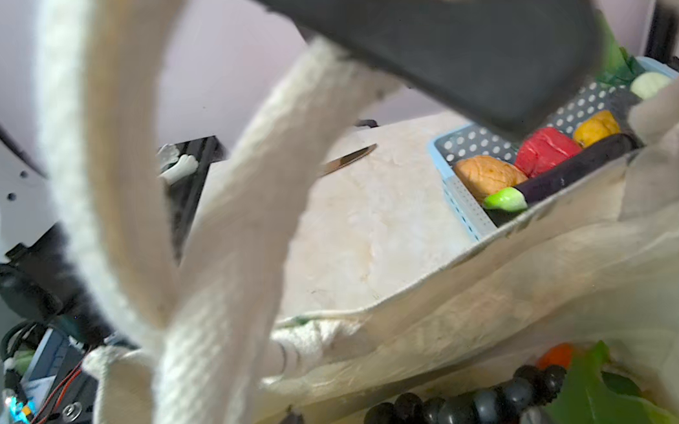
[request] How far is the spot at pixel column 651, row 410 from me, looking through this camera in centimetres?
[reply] In this image, the depth of the spot at pixel column 651, row 410 is roughly 22.5 cm.
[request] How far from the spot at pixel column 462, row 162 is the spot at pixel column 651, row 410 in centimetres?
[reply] The Euclidean distance from the spot at pixel column 651, row 410 to the spot at pixel column 462, row 162 measures 28.3 cm.
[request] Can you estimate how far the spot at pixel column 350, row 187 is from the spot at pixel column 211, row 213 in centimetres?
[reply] distance from the spot at pixel column 211, row 213 to the spot at pixel column 350, row 187 is roughly 49.9 cm
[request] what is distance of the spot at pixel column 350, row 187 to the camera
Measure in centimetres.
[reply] In camera coordinates, the spot at pixel column 350, row 187 has a depth of 56.9 cm.
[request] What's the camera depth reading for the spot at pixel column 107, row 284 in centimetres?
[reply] From where the picture was taken, the spot at pixel column 107, row 284 is about 7.0 cm away.
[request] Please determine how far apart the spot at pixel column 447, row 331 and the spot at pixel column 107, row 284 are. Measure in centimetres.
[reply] The direct distance between the spot at pixel column 447, row 331 and the spot at pixel column 107, row 284 works out to 16.7 cm.
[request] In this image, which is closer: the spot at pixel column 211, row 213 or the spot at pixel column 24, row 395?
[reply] Out of the spot at pixel column 211, row 213 and the spot at pixel column 24, row 395, closest to the camera is the spot at pixel column 211, row 213.
